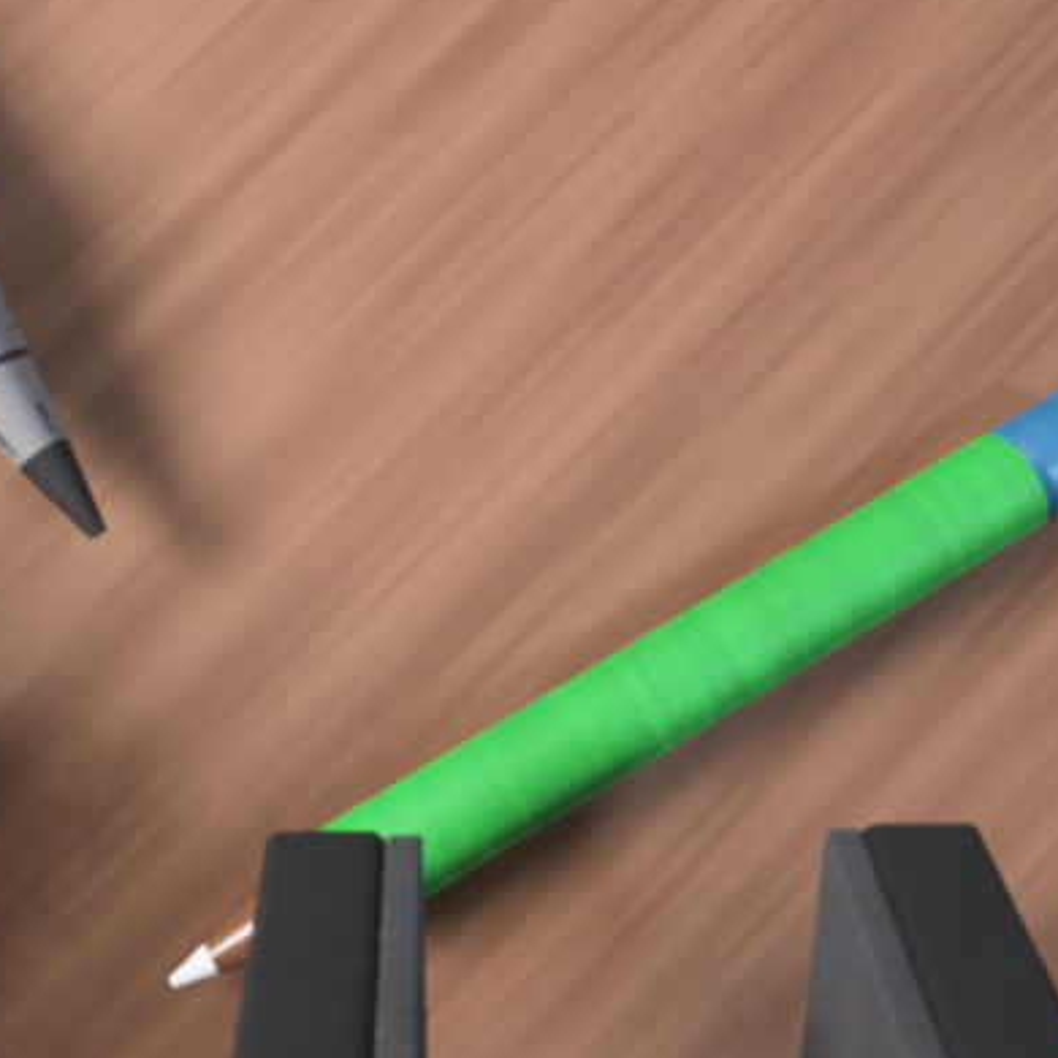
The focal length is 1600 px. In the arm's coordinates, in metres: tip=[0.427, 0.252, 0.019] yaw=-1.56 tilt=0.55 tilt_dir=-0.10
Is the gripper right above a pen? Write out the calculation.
Pen: pixel (731, 647)
Where the gripper would land: (558, 888)
Error right in the picture ≈ 0.012 m
Error up in the picture ≈ 0.019 m
Picture right, in the arm's axes = (cos(yaw), sin(yaw)) = (cos(-1.56), sin(-1.56)) = (0.011, -1.000)
Picture up, in the arm's axes = (-sin(yaw), cos(yaw)) = (1.000, 0.011)
Move = error right × picture right + error up × picture up = 0.012 × (0.011, -1.000) + 0.019 × (1.000, 0.011) = (0.019, -0.012) m
Target = tip + move = (0.427, 0.252) + (0.019, -0.012) = (0.446, 0.240) m
Length of the move = √(0.019² + (-0.012)²) = 0.022 m
Lined up (within 0.02 m)? 0.022 ≥ 0.02, so no
